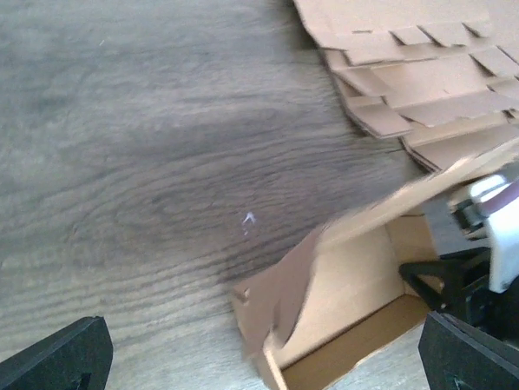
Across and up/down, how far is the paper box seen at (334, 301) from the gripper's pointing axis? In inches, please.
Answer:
right 3 inches and down 6 inches
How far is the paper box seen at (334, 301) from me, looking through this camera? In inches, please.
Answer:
13 inches
